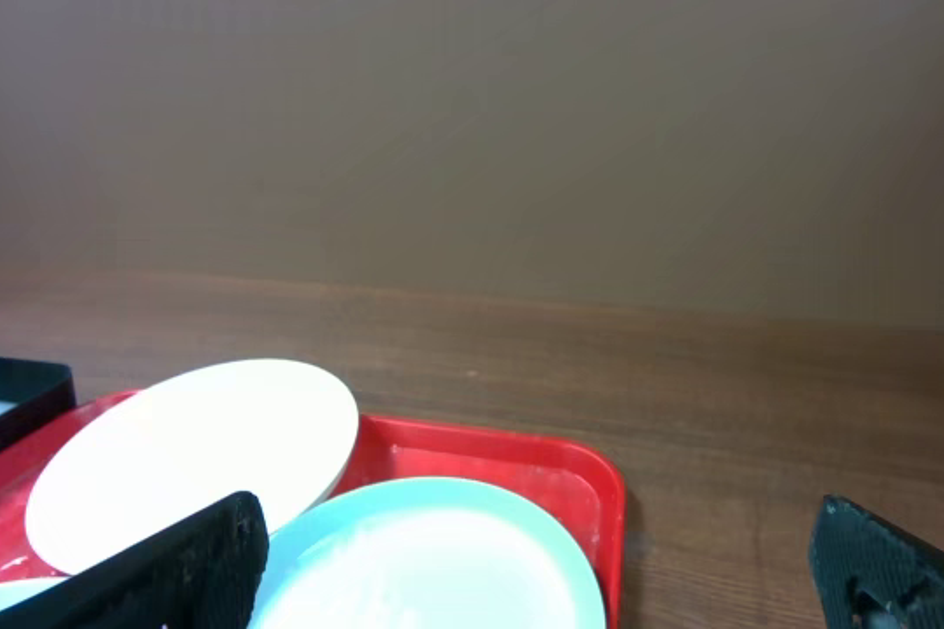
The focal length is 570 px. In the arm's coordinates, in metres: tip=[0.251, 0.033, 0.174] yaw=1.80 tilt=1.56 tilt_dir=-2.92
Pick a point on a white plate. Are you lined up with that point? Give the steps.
White plate: pixel (242, 425)
Where the gripper would land, going straight down: below the picture
Gap right in the picture ≈ -0.212 m
Gap up in the picture ≈ 0.261 m
Picture right, in the arm's axes = (cos(yaw), sin(yaw)) = (cos(1.80), sin(1.80)) = (-0.227, 0.974)
Picture up, in the arm's axes = (-sin(yaw), cos(yaw)) = (-0.974, -0.227)
Move = gap right × picture right + gap up × picture up = -0.212 × (-0.227, 0.974) + 0.261 × (-0.974, -0.227) = (-0.206, -0.266) m
Target = tip + move = (0.251, 0.033) + (-0.206, -0.266) = (0.045, -0.233) m
Length of the move = √((-0.206)² + (-0.266)²) = 0.336 m
Lined up (within 0.02 m)? 0.336 ≥ 0.02, so no
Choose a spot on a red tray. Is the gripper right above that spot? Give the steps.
Red tray: pixel (546, 469)
Where the gripper would land, going straight down: below the picture
Gap right in the picture ≈ 0.006 m
Gap up in the picture ≈ 0.229 m
Picture right, in the arm's axes = (cos(yaw), sin(yaw)) = (cos(1.80), sin(1.80)) = (-0.227, 0.974)
Picture up, in the arm's axes = (-sin(yaw), cos(yaw)) = (-0.974, -0.227)
Move = gap right × picture right + gap up × picture up = 0.006 × (-0.227, 0.974) + 0.229 × (-0.974, -0.227) = (-0.224, -0.046) m
Target = tip + move = (0.251, 0.033) + (-0.224, -0.046) = (0.027, -0.013) m
Length of the move = √((-0.224)² + (-0.046)²) = 0.229 m
Lined up (within 0.02 m)? 0.229 ≥ 0.02, so no
